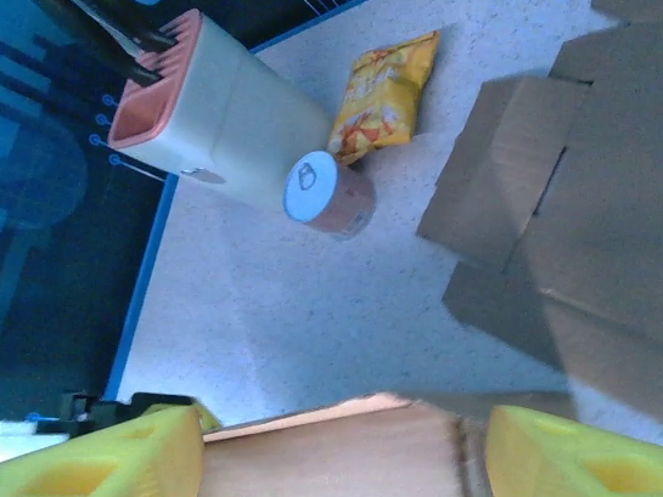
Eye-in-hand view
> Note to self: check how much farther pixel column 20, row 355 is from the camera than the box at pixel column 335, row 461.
About 481 millimetres.
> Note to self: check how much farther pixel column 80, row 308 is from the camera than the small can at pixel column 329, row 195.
About 321 millimetres.
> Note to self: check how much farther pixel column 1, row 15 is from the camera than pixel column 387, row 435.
About 488 millimetres.
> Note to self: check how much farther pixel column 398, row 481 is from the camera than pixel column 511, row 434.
About 122 millimetres.
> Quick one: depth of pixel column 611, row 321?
About 308 millimetres.
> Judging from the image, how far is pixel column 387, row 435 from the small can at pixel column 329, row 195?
About 274 millimetres.
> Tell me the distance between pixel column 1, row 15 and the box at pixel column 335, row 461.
About 810 millimetres.
